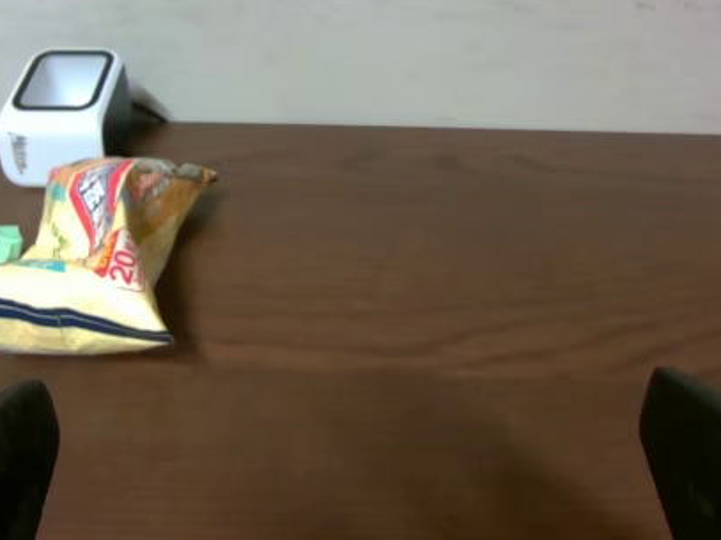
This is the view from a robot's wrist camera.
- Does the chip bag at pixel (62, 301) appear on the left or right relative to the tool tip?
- left
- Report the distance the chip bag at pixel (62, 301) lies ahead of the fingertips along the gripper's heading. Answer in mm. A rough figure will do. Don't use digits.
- one hundred seventy-two millimetres
